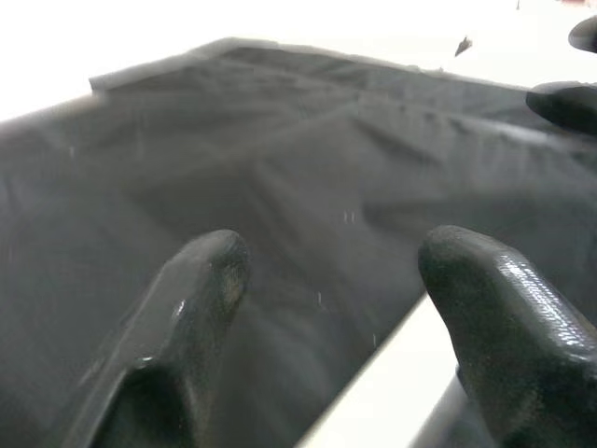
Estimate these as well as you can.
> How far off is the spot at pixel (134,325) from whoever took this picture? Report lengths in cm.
6.1 centimeters
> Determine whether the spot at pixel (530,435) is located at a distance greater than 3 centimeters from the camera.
yes
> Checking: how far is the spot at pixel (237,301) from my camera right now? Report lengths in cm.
9.1 centimeters
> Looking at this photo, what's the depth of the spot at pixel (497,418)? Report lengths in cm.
6.8 centimeters
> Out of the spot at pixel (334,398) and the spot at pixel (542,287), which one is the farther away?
the spot at pixel (334,398)
